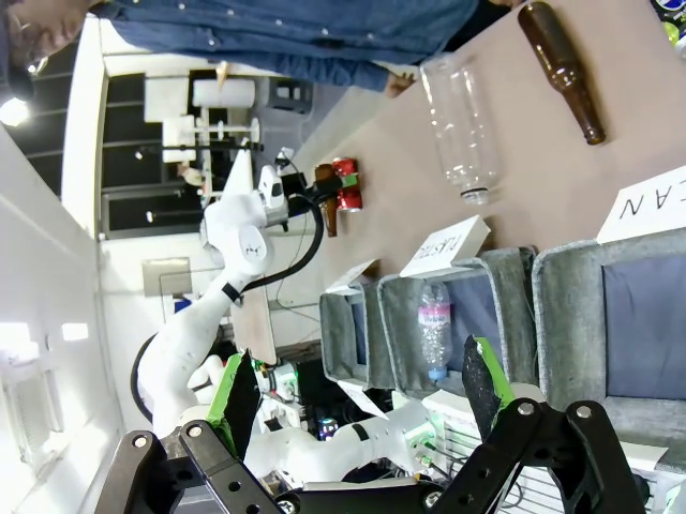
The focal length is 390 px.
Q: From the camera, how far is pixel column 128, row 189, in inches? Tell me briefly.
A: The camera sees pixel column 128, row 189 at a depth of 206.8 in.
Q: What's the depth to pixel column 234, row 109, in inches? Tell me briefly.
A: The camera sees pixel column 234, row 109 at a depth of 191.3 in.
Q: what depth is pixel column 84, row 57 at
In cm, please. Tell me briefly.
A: From the viewpoint of this photo, pixel column 84, row 57 is 398.2 cm away.
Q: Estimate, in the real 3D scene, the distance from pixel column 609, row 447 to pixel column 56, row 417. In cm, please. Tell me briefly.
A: The distance of pixel column 609, row 447 from pixel column 56, row 417 is about 406.1 cm.
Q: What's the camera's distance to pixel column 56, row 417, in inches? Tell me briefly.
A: The camera is separated from pixel column 56, row 417 by 108.0 in.
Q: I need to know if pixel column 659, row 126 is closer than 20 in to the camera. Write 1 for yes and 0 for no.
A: 1
